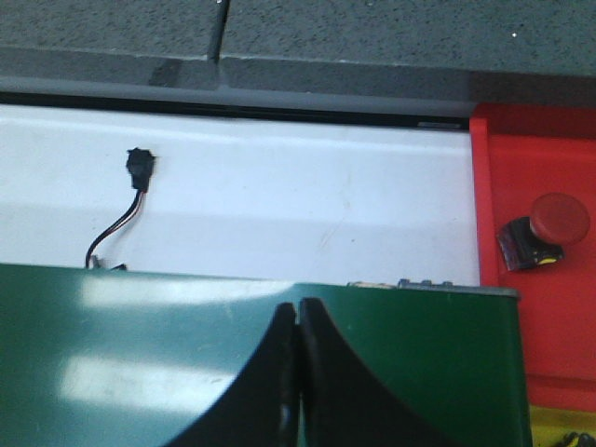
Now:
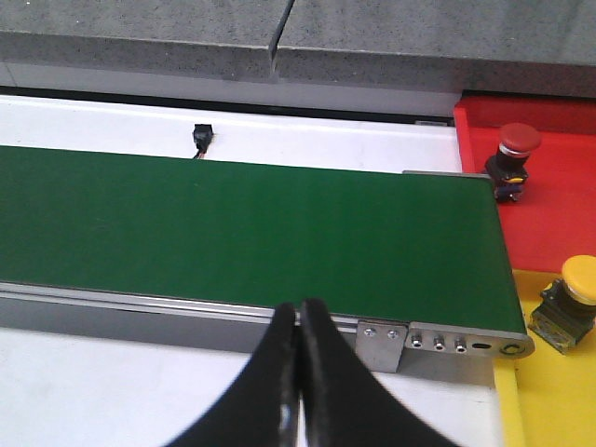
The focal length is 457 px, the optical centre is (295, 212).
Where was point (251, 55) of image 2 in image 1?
[185, 67]
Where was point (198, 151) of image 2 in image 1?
[137, 191]
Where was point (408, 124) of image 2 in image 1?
[408, 128]
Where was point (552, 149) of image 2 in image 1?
[595, 169]
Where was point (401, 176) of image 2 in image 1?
[393, 297]
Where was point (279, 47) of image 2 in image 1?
[223, 55]
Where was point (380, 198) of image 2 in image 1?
[364, 341]
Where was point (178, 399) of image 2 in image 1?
out of view
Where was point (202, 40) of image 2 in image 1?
[112, 46]
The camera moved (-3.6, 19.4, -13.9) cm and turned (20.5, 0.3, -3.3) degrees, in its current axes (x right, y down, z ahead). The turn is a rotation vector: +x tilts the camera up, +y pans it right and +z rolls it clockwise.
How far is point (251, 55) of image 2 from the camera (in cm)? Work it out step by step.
Match in image 1: (185, 67)
Lens distortion: small
Corrected for the turn = (185, 67) rotated by (-20.5, -0.3, 3.3) degrees = (191, 229)
Disparity in y = 229 - 55 = 174 px
Pixels from centre = 229 - 212 = 17 px
Depth = (focal length * move down - pixels from centre * move ahead) / disparity = (457 * 19.4 - 17 * (-13.9)) / 174 = (8865.8 - (-236.3)) / 174 = 9102.1 / 174 = 52.3 cm
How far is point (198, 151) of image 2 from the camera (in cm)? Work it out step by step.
Match in image 1: (137, 191)
Lens distortion: small
Corrected for the turn = (137, 191) rotated by (-20.5, -0.3, 3.3) degrees = (124, 349)
Disparity in y = 349 - 151 = 198 px
Pixels from centre = 349 - 212 = 137 px
Depth = (focal length * move down - pixels from centre * move ahead) / disparity = (457 * 19.4 - 137 * (-13.9)) / 198 = (8865.8 - (-1904.3)) / 198 = 10770.1 / 198 = 54.4 cm
